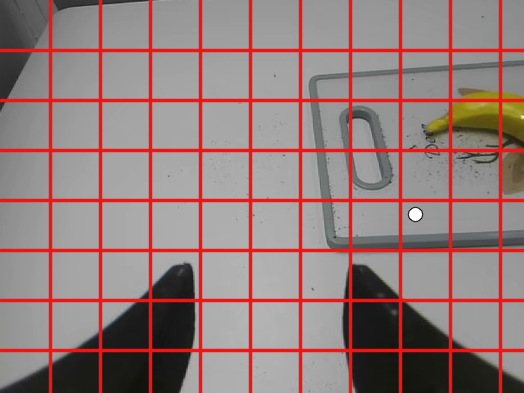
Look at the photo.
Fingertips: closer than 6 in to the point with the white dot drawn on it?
No
